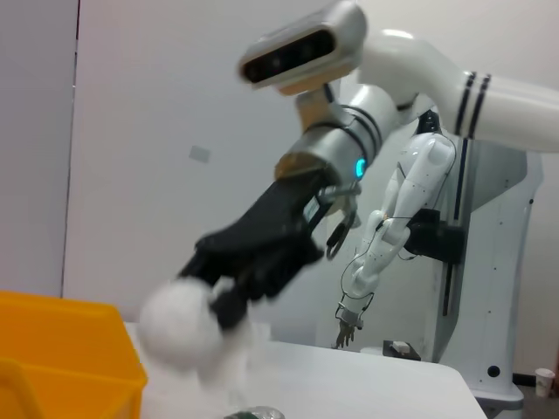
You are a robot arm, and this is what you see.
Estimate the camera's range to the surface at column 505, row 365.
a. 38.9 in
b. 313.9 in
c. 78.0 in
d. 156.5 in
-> c
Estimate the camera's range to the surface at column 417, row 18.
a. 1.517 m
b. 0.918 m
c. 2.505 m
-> c
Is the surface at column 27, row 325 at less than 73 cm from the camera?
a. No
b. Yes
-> b
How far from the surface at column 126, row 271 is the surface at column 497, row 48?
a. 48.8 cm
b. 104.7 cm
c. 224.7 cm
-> c
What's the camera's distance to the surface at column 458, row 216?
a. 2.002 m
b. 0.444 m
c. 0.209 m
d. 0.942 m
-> a
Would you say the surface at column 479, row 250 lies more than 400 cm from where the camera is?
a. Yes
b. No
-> b
